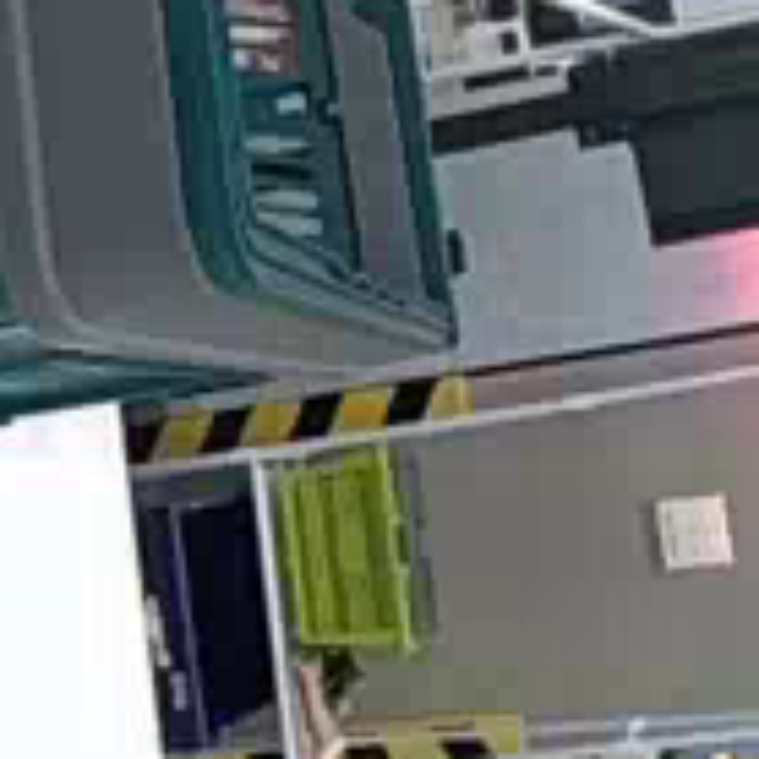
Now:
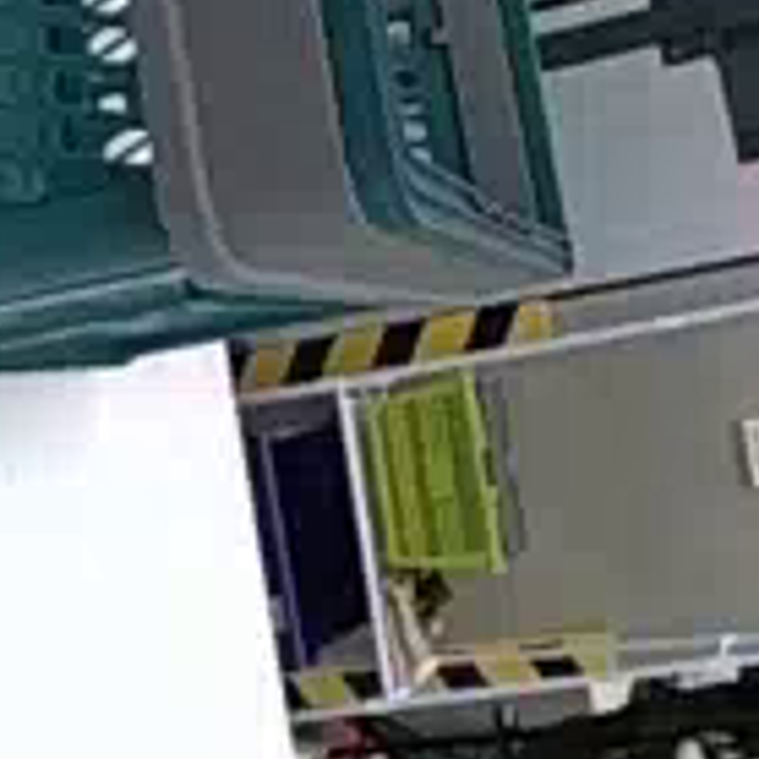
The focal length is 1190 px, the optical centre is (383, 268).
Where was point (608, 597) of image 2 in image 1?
[521, 681]
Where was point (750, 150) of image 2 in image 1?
[663, 233]
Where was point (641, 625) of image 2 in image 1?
[552, 709]
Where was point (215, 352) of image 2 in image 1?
[106, 415]
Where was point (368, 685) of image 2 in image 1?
out of view
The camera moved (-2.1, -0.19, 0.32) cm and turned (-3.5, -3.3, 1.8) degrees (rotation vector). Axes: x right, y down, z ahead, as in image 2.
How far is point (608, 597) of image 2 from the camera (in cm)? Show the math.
Match in image 1: (521, 681)
Lens distortion: small
With the camera's turn undone = (521, 681) rotated by (3.5, 3.3, -1.8) degrees = (599, 599)
Parallax in x = 599 - 608 = -9 px, too small to triangulate
Depth by eye ≈ 219.9 cm
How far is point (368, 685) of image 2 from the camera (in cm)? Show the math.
Match in image 1: out of view, so can't triangulate
Depth by eye ≈ 224.4 cm
